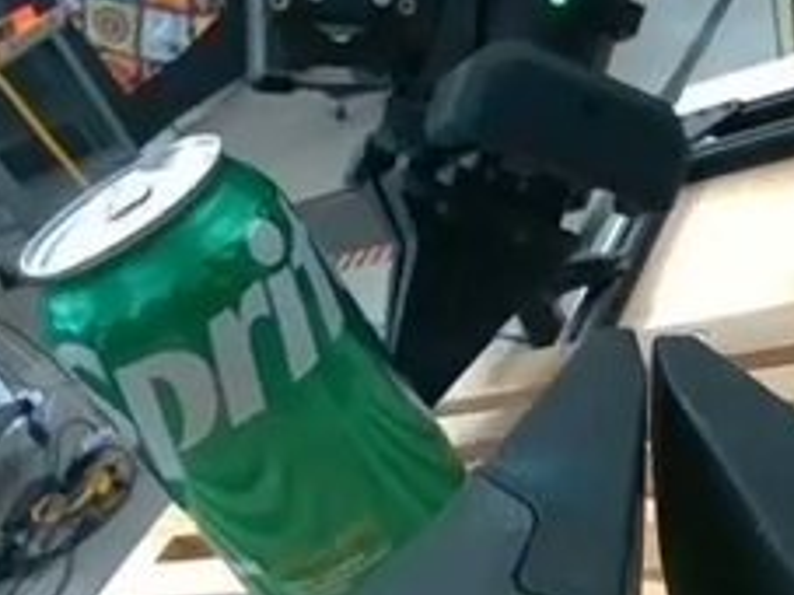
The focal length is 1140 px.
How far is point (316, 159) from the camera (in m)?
4.296
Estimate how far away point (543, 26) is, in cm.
34.3
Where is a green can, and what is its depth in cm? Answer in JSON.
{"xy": [218, 344], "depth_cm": 14.5}
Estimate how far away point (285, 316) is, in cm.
15.0
